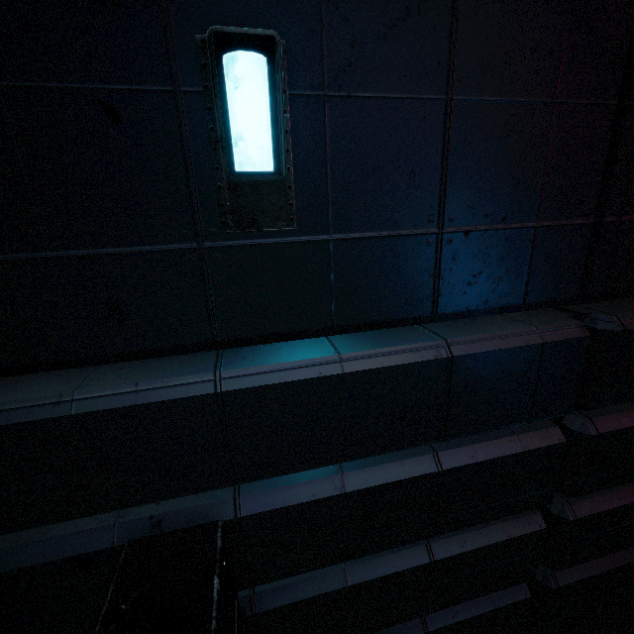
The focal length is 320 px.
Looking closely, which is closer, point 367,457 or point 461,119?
point 461,119

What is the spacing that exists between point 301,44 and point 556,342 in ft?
8.21

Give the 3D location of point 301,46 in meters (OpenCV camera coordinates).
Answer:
(-0.08, -1.39, 1.62)

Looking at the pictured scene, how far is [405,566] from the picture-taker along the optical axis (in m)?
2.65

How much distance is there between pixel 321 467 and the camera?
214cm

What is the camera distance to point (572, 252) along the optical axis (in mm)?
2371

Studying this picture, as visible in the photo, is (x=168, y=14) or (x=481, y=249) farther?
(x=481, y=249)

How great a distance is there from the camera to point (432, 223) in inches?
80.9

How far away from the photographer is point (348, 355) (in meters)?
2.04

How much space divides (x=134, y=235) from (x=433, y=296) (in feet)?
6.18

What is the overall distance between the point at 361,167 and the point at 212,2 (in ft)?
3.39

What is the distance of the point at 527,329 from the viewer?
7.59 feet

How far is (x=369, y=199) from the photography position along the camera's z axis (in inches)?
75.6

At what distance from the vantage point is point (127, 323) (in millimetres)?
1810

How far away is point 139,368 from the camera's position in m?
1.98

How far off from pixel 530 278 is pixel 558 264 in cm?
25

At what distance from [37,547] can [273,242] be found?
2321 millimetres

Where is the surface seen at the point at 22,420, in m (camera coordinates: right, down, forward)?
(-1.52, 0.53, 1.63)

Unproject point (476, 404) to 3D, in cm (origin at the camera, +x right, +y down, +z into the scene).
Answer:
(116, 64, 230)

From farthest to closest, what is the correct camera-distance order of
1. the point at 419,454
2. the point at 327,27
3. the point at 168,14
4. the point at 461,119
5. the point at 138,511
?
the point at 419,454 → the point at 138,511 → the point at 461,119 → the point at 327,27 → the point at 168,14

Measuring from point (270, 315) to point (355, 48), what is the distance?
153cm

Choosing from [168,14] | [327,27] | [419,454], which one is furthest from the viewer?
[419,454]

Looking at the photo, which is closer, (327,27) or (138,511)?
(327,27)
